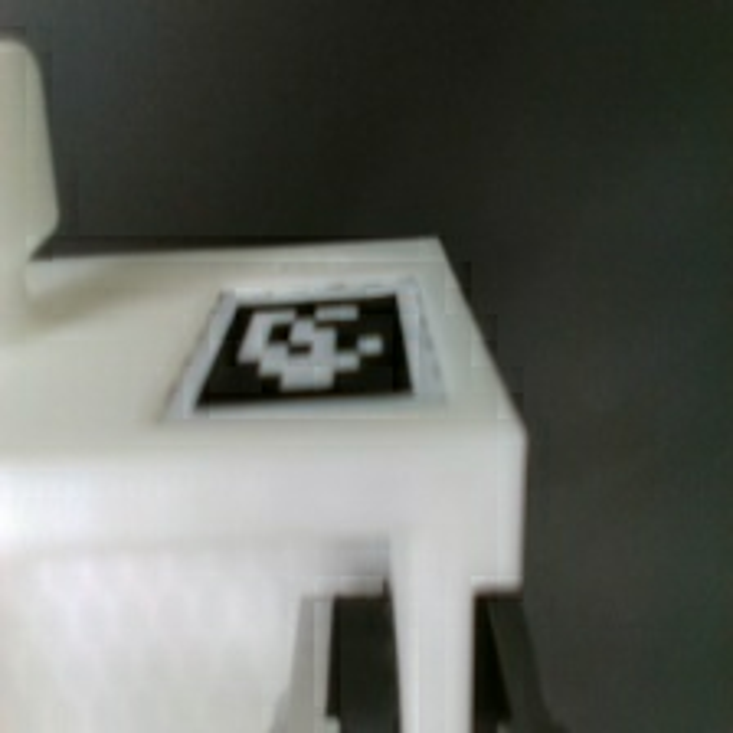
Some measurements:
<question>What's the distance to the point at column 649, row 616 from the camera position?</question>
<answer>15.4 centimeters.</answer>
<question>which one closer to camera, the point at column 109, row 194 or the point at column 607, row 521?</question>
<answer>The point at column 109, row 194.</answer>
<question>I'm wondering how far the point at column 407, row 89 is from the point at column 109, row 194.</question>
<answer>7.1 centimeters.</answer>
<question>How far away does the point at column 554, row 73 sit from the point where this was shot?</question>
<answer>12.4 centimeters.</answer>
